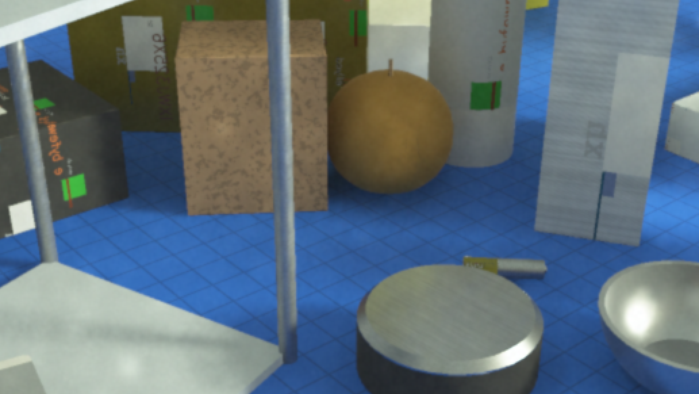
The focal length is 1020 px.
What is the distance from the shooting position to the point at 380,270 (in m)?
0.56

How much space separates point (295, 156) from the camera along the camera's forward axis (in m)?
0.60

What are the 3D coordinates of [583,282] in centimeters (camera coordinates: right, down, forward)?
(12.6, 4.6, 54.6)

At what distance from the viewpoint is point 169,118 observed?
70.7 cm

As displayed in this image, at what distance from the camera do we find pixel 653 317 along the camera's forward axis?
1.626 ft

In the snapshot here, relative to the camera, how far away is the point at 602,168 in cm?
56.3

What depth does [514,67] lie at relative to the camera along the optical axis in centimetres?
64.8

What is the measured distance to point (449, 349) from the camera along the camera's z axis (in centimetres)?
43.4

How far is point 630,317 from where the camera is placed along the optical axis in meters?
0.49

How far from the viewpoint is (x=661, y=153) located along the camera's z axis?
0.69 meters
